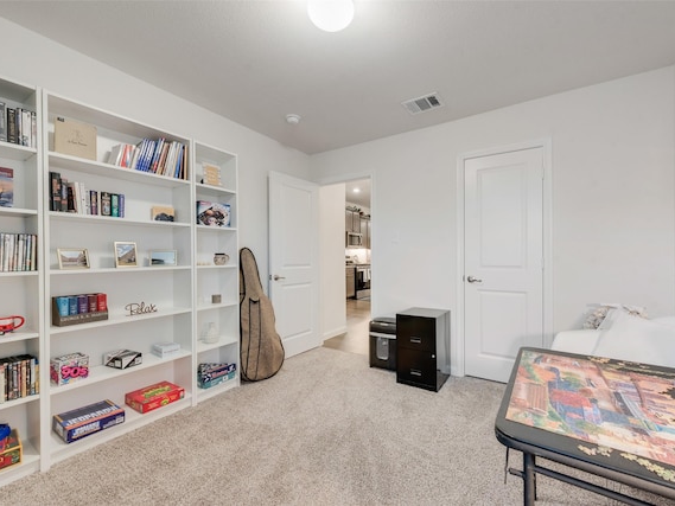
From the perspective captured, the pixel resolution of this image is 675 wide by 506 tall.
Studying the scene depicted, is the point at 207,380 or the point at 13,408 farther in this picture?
the point at 207,380

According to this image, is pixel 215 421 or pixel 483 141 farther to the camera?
pixel 483 141

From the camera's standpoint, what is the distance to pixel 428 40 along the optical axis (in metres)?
1.98

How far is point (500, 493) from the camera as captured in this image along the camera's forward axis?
1515mm

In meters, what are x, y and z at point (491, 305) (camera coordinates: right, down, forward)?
(1.39, 0.47, 2.88)

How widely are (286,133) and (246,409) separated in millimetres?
2653

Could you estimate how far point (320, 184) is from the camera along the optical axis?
4.05 metres

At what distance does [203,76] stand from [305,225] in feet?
5.96

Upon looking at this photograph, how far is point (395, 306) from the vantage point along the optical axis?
3448 mm

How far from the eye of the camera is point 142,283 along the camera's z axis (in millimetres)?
2469

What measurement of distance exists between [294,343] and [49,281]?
2276 millimetres

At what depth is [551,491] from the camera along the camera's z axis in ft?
5.00

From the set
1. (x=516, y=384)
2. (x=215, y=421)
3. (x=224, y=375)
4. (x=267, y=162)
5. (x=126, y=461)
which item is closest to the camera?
(x=516, y=384)

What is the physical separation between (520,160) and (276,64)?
212 cm

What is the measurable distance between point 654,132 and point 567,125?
53 centimetres

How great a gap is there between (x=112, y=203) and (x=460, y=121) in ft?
9.73

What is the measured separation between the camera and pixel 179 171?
2489 millimetres

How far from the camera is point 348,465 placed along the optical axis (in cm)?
175

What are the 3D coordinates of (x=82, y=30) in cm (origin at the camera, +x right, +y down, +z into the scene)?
(-150, -131, 193)

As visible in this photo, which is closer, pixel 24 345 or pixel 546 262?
pixel 24 345

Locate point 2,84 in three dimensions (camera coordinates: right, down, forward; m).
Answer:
(-1.76, -0.89, 1.74)

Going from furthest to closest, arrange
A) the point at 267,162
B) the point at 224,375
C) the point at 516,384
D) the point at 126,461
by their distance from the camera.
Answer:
the point at 267,162 > the point at 224,375 > the point at 126,461 > the point at 516,384

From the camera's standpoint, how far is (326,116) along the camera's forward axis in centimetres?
304
